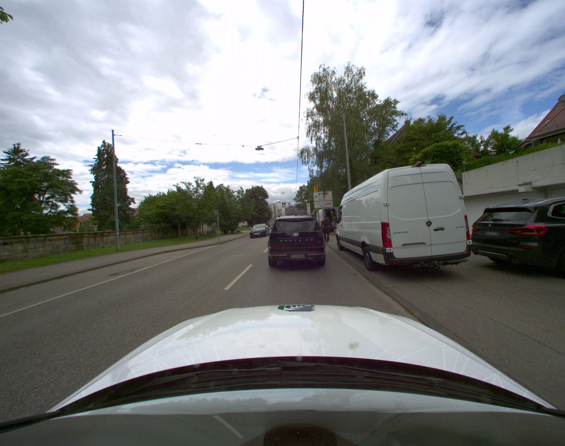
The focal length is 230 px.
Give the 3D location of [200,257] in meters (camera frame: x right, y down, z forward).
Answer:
(-3.88, 1.63, 10.99)

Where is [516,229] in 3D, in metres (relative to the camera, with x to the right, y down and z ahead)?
(5.03, 0.13, 4.61)

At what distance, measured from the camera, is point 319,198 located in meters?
23.9

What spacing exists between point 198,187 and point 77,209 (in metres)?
40.0

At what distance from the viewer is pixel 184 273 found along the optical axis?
24.5ft

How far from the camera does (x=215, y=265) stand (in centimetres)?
838

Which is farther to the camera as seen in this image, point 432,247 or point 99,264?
point 99,264

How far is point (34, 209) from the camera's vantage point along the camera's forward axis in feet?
119

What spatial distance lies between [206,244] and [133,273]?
1052 cm

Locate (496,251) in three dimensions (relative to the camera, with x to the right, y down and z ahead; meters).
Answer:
(4.95, 0.65, 5.00)

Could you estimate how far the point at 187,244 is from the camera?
19.9m

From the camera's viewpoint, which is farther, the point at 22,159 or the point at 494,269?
the point at 22,159

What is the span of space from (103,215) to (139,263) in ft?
147

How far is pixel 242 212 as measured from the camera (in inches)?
1461

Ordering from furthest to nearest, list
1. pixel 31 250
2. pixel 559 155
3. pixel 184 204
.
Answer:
pixel 184 204 → pixel 31 250 → pixel 559 155

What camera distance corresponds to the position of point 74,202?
43353mm

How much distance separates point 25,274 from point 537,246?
15785mm

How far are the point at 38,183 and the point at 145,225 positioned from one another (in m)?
24.1

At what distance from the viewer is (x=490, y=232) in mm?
5266

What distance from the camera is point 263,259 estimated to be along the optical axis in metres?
9.01

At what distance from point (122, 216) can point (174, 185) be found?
108 ft

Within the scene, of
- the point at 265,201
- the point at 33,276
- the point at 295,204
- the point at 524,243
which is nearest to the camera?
the point at 524,243

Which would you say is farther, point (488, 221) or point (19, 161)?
point (19, 161)
